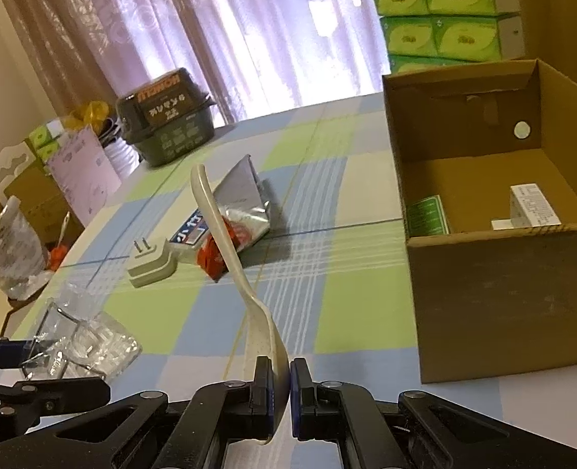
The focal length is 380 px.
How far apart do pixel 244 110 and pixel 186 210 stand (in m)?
1.235

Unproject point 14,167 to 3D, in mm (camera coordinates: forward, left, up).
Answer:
(1344, 1190, 330)

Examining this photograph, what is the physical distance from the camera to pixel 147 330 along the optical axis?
0.392m

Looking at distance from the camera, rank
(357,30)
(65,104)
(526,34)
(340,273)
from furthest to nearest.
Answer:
(65,104), (357,30), (526,34), (340,273)

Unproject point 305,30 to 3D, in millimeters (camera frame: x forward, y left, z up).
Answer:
(1461, -74, 867)

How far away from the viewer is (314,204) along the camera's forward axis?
48.9 cm

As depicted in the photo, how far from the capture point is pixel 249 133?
2.550ft

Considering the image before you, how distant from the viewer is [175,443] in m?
0.063

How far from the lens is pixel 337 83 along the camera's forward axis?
5.213 feet

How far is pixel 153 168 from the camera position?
80.4cm

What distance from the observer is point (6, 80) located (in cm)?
156.4

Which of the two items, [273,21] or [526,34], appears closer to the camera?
[526,34]

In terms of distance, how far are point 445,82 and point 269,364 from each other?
427 millimetres

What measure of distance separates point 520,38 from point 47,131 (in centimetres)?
162.8

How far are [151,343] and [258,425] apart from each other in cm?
32.5

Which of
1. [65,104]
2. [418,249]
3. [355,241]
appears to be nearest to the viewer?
[418,249]

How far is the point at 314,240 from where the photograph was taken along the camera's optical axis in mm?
431

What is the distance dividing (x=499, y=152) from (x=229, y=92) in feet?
4.596

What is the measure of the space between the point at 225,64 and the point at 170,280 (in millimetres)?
1378

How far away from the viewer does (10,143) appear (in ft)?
5.305

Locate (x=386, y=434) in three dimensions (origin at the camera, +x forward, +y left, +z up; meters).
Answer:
(0.067, -0.020, -0.039)

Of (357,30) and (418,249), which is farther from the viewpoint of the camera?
(357,30)
